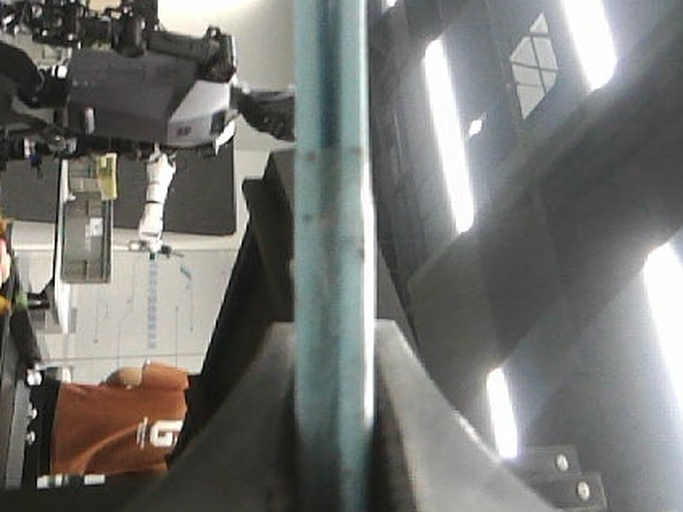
Which is more close to camera, point (x=226, y=116) or point (x=348, y=491)? Use a full sentence.
When point (x=226, y=116) and point (x=348, y=491) are compared by distance to the camera, the closer is point (x=348, y=491).
Can you tell me which is farther away, point (x=103, y=52) or point (x=227, y=499)? Use a full sentence.
Measured from the camera, the farther of point (x=103, y=52) and point (x=227, y=499) is point (x=103, y=52).
i need the depth for point (x=107, y=55)
Use a full sentence.
The z-distance from the camera to point (x=107, y=55) is 2.22 meters.
How far off is point (x=227, y=499) from point (x=113, y=136)? Use a full sentence.
The distance from point (x=113, y=136) to point (x=227, y=499) is 2.39 meters.
Point (x=113, y=136) vs point (x=316, y=372), which is nearer the lens? Use a full sentence.
Between point (x=113, y=136) and point (x=316, y=372), the one that comes first in depth is point (x=316, y=372).
What's the straight distance from point (x=348, y=491) over to point (x=103, y=52)? Use a full sentence.
The 3D distance between point (x=348, y=491) and point (x=103, y=52) comes to 2.32 meters.
